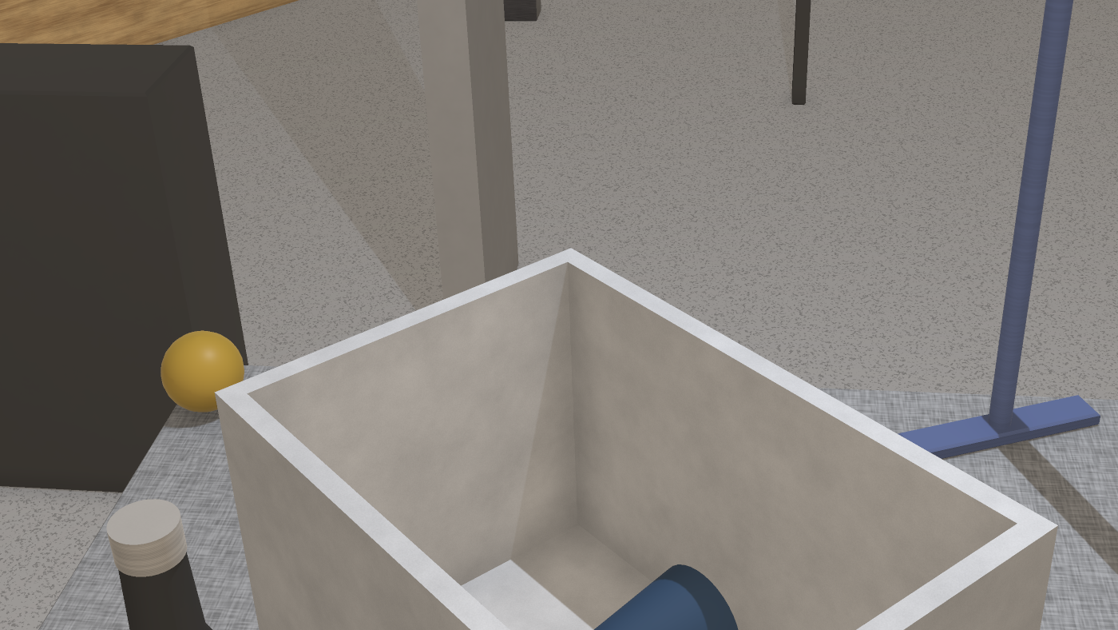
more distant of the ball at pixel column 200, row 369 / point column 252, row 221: Point column 252, row 221
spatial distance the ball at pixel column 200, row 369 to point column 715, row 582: 467 millimeters
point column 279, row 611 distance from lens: 886 millimeters
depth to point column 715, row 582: 949 millimeters
